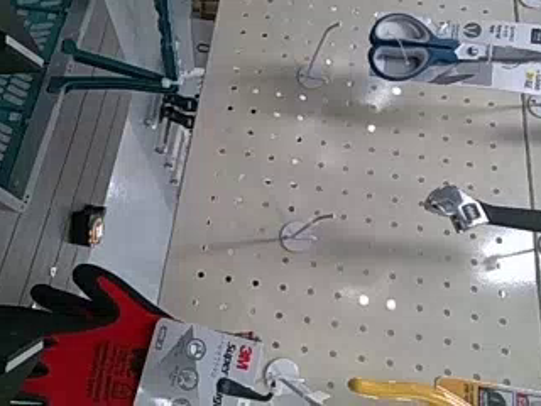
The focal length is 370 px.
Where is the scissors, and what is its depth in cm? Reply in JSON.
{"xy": [408, 49], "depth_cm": 36.9}
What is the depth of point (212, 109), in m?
0.446
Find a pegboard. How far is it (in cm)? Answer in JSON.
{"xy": [403, 301], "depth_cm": 38.1}
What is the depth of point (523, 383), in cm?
35.9
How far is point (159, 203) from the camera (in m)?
2.750
